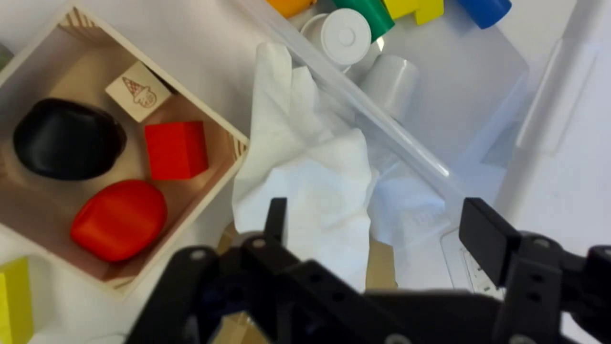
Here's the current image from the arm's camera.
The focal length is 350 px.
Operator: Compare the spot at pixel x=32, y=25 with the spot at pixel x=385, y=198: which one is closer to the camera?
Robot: the spot at pixel x=32, y=25
